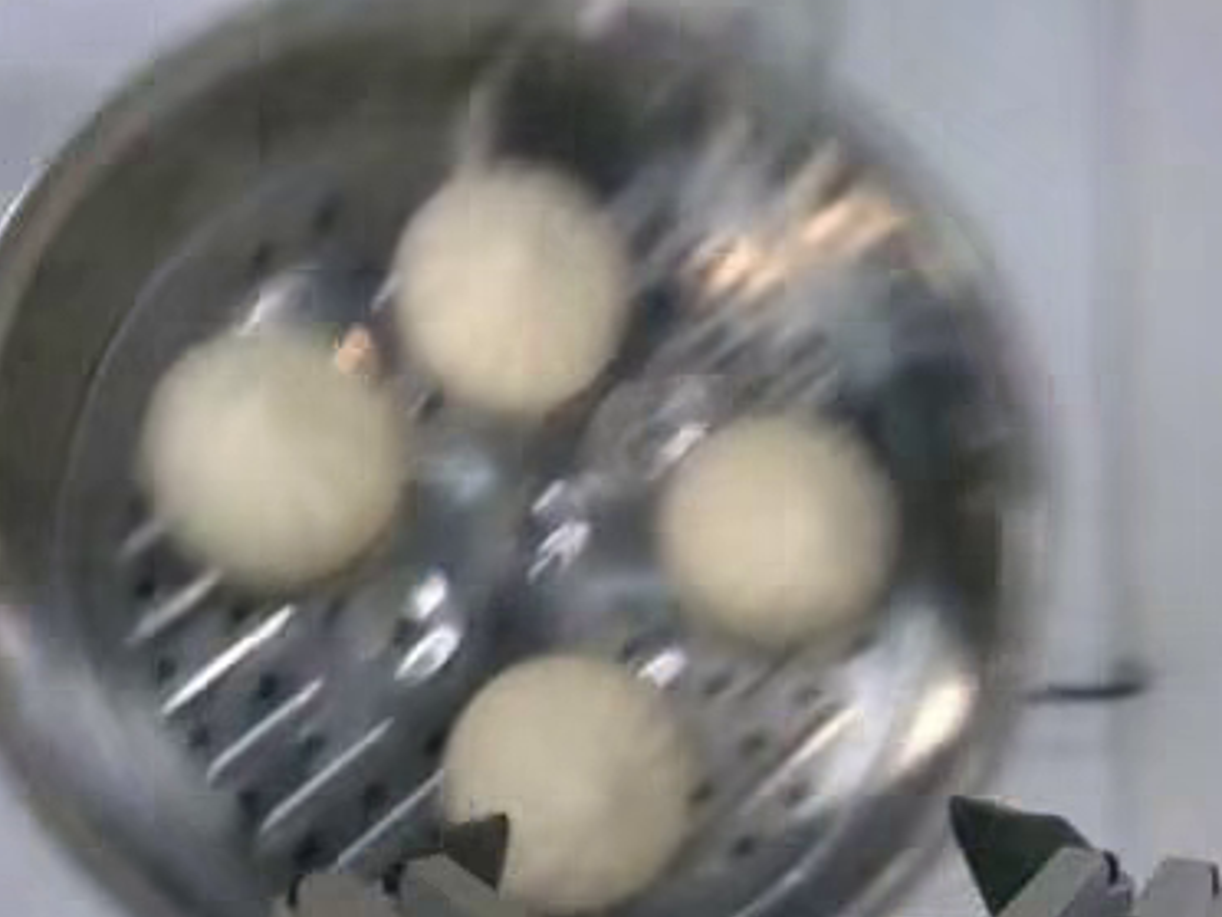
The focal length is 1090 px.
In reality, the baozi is 2.9 inches wide.
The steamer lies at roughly 11.1 inches from the camera.
